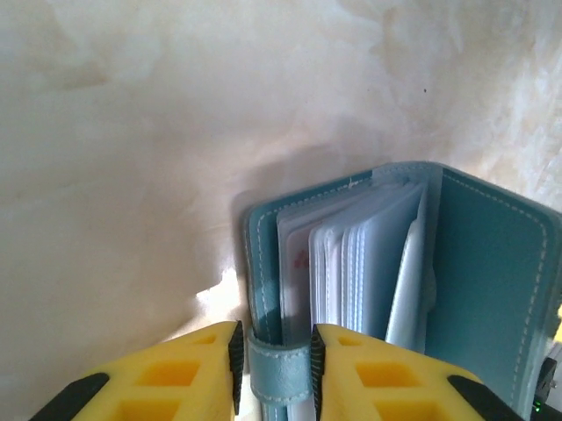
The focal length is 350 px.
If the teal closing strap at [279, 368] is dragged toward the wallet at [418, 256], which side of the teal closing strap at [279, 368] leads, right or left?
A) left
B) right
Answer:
B
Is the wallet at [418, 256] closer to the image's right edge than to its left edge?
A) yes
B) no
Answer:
A
